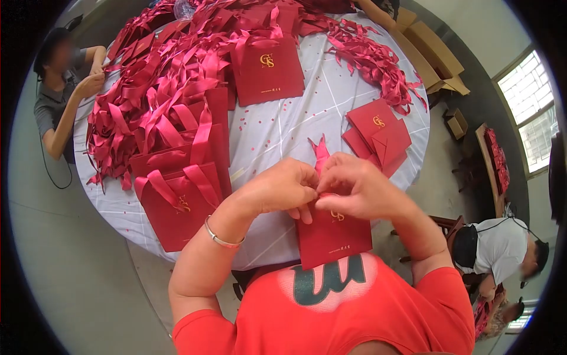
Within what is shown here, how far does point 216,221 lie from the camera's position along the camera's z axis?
20.4cm

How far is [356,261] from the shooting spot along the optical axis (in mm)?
257

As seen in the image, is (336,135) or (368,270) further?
(336,135)

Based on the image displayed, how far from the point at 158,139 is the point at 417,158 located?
22.30 inches

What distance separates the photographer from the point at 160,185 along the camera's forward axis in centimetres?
20.0

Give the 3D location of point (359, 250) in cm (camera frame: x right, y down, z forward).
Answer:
(13.0, 12.8, 29.5)

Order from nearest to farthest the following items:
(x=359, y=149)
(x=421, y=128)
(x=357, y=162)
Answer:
(x=357, y=162) < (x=359, y=149) < (x=421, y=128)

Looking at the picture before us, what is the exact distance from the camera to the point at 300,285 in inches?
9.05

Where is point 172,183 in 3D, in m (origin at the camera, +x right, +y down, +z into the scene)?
(-0.157, 0.005, 0.212)

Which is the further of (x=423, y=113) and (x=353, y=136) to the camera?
(x=423, y=113)

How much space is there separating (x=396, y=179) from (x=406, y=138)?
0.110 m

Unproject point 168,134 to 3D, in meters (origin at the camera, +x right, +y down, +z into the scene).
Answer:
(-0.164, -0.062, 0.206)

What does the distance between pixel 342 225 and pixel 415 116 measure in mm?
429

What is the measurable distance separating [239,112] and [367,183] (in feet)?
0.875

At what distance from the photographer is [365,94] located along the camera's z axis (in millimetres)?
409

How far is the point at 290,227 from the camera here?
0.305m

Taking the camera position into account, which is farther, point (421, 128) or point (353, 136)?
point (421, 128)

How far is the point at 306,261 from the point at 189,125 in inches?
10.96

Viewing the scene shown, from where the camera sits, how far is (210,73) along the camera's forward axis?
0.250 m

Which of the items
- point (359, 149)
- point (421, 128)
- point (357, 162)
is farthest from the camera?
point (421, 128)

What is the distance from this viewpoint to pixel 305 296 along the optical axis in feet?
0.698

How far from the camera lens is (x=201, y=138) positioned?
0.720 ft

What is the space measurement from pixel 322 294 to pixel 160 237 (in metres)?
0.270
